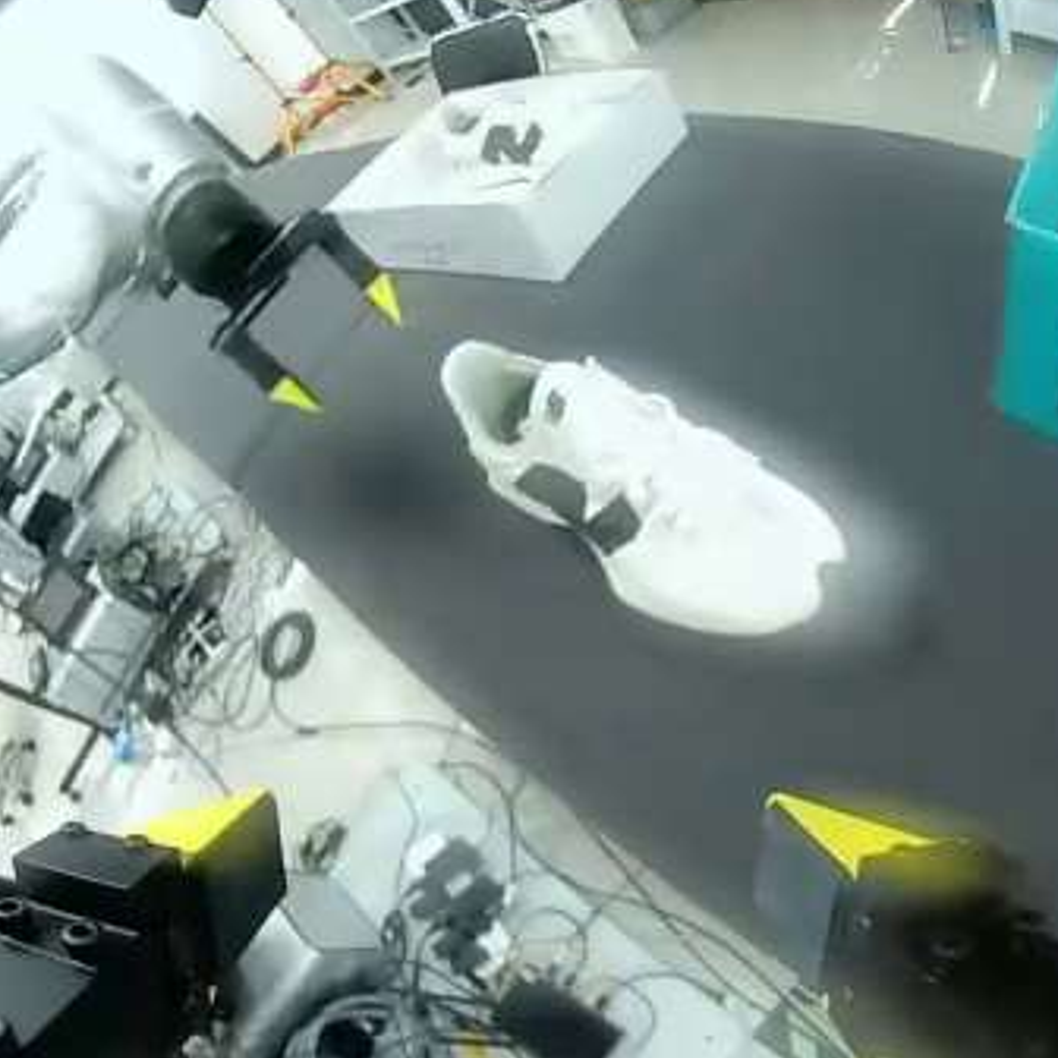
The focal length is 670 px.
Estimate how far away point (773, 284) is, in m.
0.50
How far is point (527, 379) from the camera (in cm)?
46.2
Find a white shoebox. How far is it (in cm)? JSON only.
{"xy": [414, 181], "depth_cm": 81.7}
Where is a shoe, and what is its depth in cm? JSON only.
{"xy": [710, 543], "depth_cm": 35.0}
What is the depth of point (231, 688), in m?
1.74
